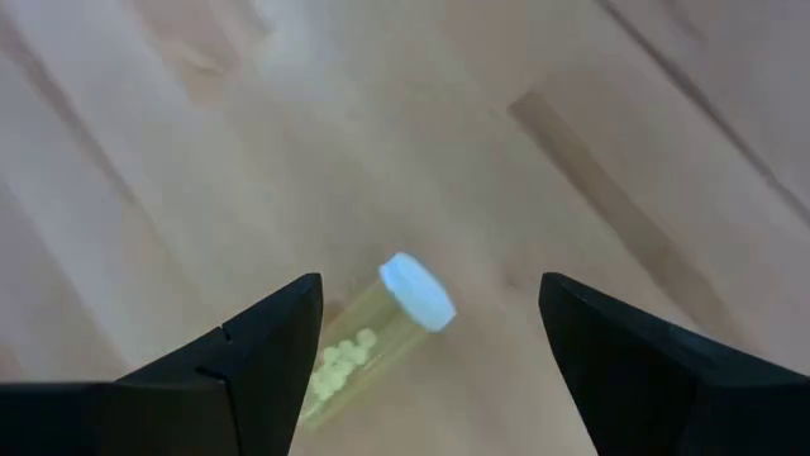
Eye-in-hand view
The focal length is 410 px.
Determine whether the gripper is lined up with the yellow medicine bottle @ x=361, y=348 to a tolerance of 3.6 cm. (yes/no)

no

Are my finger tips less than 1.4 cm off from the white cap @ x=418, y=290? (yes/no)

no

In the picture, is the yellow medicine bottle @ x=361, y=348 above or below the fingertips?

below

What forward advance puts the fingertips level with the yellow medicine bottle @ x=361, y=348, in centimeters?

around 2.7 cm

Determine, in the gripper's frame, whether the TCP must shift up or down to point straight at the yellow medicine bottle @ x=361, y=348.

down

